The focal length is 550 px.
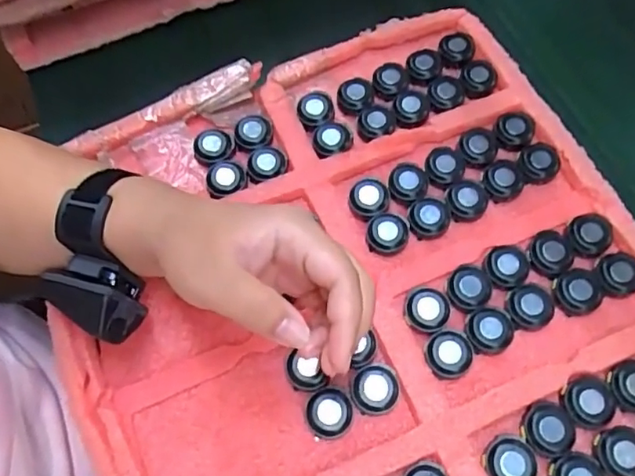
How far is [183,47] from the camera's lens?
52.6cm

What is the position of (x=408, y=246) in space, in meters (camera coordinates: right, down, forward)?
(0.064, 0.006, 0.388)

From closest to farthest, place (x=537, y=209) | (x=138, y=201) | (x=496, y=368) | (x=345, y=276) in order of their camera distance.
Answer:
(x=345, y=276) < (x=138, y=201) < (x=496, y=368) < (x=537, y=209)

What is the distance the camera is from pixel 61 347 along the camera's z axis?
357 millimetres

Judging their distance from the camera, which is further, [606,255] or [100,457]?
[606,255]

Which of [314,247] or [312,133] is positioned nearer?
[314,247]

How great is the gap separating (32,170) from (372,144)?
0.23 m

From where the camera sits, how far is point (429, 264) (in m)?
0.38

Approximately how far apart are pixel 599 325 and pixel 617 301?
24mm

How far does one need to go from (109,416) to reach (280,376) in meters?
0.11

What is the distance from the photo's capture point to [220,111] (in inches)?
17.25

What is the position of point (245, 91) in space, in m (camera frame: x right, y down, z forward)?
(-0.057, -0.116, 0.441)

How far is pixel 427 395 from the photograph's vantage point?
337 millimetres

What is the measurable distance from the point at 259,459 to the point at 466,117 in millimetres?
286

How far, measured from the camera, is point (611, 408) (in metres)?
0.33

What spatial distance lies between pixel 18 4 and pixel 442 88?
1.098 ft

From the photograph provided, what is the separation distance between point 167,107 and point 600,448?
37.6 centimetres

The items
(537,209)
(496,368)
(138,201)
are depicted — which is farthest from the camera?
(537,209)

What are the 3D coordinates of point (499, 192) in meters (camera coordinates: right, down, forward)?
(0.130, -0.033, 0.396)

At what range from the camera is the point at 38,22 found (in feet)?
1.62

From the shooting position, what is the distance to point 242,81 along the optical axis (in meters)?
0.43

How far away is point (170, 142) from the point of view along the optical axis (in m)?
0.43

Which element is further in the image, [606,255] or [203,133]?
[203,133]
